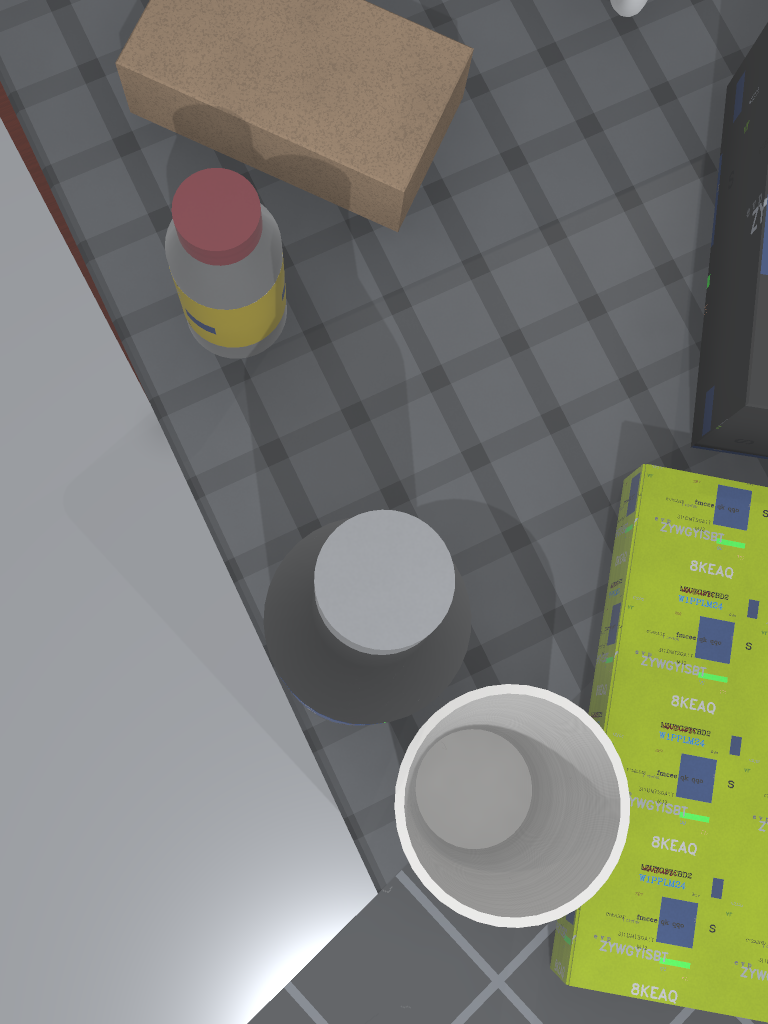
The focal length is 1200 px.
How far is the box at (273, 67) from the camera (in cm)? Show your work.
Actual size: about 12.9 cm
Endpoints: (145, 10), (440, 142)
Apparent size = sqrt((440 - 145)^2 + (142 - 10)^2) = 323 px
Distance = focal length * actual size / apparent size = 1200 * 12.9 / 323 = 47.9 cm
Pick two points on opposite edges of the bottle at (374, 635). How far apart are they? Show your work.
Actual size: about 5.9 cm
Endpoints: (321, 527), (413, 712)
Apparent size = sqrt((413 - 321)^2 + (712 - 527)^2) = 207 px
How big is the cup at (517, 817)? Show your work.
Actual size: about 7.4 cm
Endpoints: (458, 697), (566, 914)
Apparent size = sqrt((566 - 458)^2 + (914 - 697)^2) = 242 px
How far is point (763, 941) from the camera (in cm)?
44.0
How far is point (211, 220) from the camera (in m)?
0.406
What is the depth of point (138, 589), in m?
1.331
